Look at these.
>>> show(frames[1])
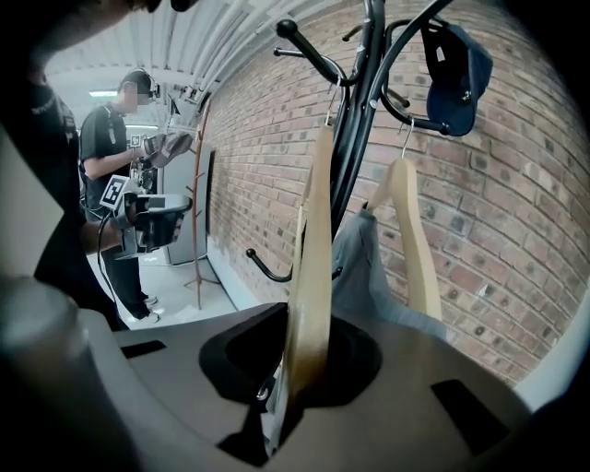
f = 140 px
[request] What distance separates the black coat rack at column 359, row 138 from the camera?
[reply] 14.4 cm
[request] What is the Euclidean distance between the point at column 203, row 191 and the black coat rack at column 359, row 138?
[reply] 181.3 cm
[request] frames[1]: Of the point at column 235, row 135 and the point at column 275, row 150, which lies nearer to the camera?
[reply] the point at column 275, row 150
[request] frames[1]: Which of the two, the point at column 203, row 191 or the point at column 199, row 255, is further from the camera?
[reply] the point at column 199, row 255
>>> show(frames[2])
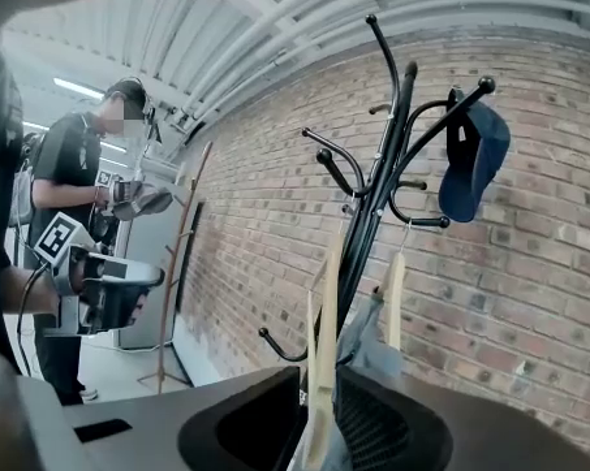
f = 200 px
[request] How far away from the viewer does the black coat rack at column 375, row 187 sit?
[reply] 31.6 cm
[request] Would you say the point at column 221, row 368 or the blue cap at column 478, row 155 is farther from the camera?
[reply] the point at column 221, row 368
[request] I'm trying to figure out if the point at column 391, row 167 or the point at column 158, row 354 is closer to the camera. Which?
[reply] the point at column 391, row 167
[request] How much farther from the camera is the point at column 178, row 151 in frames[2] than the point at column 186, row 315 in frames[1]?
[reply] 288.3 cm
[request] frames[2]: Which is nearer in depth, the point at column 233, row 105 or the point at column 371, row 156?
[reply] the point at column 371, row 156
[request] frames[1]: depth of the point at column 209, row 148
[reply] 131.0 cm
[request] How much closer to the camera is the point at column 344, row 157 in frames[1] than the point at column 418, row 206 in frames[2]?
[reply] 36.8 cm
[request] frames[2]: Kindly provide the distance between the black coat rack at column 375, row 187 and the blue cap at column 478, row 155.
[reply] 19.5 cm
